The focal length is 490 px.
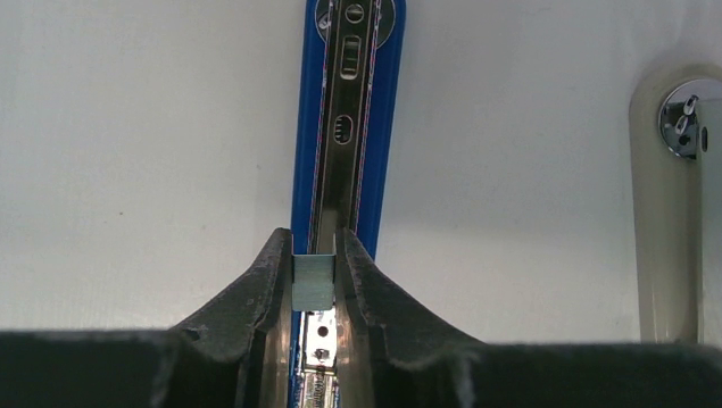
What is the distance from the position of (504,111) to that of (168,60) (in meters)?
0.131

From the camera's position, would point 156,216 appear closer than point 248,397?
No

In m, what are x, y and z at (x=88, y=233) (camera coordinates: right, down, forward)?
(-0.112, 0.012, 0.191)

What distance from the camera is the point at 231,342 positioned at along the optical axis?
69mm

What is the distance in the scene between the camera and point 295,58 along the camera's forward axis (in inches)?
7.23

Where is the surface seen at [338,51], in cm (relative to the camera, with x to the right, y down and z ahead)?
(-0.7, -4.7, 15.0)

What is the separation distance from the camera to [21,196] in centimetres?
18.8

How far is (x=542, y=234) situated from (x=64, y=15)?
206mm

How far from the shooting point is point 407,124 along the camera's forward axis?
0.189 m

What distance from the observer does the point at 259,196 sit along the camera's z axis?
0.627ft

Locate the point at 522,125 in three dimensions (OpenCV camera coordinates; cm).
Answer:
(6.1, -3.0, 19.0)

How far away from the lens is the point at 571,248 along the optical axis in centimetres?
19.8

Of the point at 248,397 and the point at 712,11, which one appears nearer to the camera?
the point at 248,397

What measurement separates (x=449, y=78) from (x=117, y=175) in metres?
0.136

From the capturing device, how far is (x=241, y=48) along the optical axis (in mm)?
182

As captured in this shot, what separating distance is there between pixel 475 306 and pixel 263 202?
94 millimetres

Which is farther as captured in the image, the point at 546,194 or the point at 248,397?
the point at 546,194

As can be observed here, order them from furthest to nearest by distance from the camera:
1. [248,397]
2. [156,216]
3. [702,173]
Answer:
[156,216] → [702,173] → [248,397]

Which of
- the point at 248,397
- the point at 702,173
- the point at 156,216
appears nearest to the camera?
the point at 248,397

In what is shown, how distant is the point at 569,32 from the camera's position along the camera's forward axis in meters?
0.185

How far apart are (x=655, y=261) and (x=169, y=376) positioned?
208 millimetres

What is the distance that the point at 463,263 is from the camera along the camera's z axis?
19.8cm

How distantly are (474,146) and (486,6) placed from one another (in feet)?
0.171
